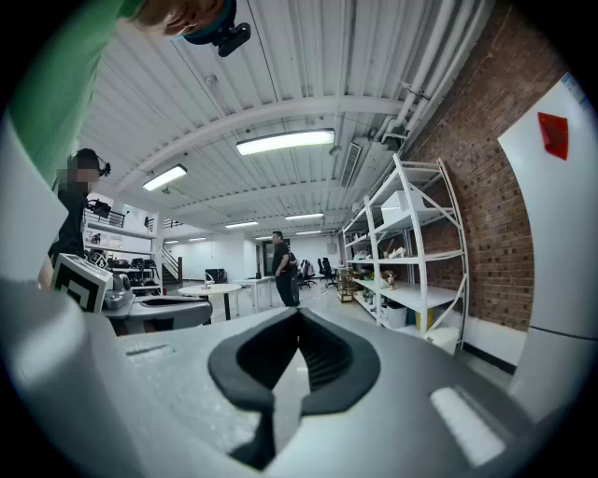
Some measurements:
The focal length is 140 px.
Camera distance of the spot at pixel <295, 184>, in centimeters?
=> The spot at pixel <295, 184> sits about 321 centimetres away.
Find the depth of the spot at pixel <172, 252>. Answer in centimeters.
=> The spot at pixel <172, 252> sits about 531 centimetres away.
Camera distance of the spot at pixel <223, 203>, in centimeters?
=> Roughly 344 centimetres.
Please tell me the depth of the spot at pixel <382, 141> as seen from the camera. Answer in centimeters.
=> That's 153 centimetres.
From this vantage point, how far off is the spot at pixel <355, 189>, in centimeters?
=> Around 367 centimetres.
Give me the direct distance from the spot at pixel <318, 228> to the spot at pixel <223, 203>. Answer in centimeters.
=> Close to 350 centimetres.
